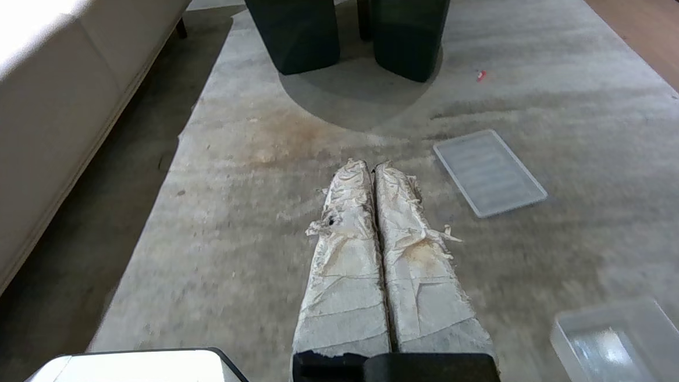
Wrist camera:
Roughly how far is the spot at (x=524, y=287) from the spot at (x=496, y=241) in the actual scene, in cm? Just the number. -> 11.9
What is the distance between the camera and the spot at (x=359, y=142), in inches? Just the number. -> 44.2
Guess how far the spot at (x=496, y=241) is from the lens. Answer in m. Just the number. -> 0.847
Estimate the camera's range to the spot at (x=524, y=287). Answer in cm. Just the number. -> 76.9
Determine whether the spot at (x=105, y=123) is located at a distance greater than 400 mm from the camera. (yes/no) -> Yes.
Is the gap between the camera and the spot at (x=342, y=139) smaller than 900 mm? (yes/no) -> No.
